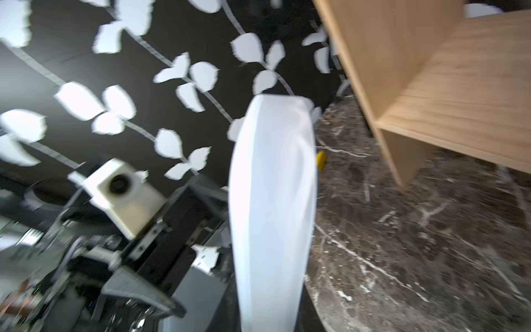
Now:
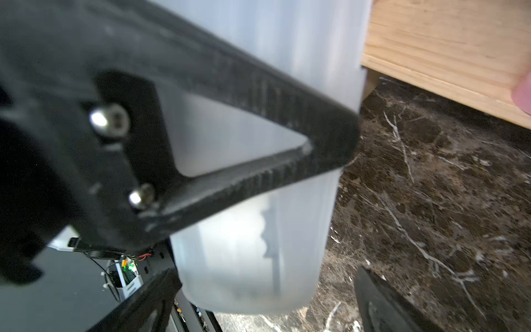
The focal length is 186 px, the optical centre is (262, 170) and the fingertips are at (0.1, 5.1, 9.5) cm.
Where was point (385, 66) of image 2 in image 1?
[428, 139]
